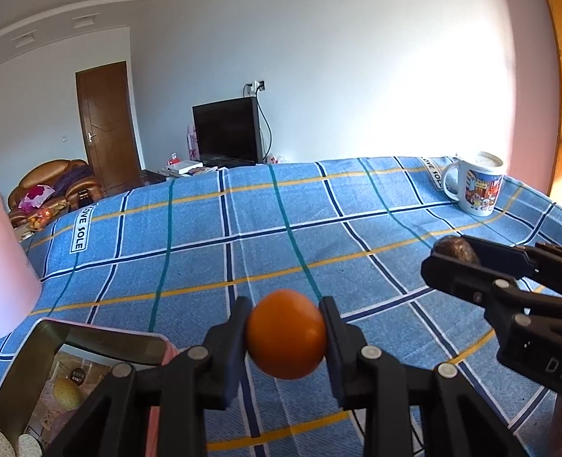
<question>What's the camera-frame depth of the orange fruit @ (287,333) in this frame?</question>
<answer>8.7 centimeters</answer>
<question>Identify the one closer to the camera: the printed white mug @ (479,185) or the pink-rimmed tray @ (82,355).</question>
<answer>the pink-rimmed tray</answer>
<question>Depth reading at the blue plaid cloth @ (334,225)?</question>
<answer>33.5 centimeters</answer>
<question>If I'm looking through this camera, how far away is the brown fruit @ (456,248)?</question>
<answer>11.9 centimeters</answer>
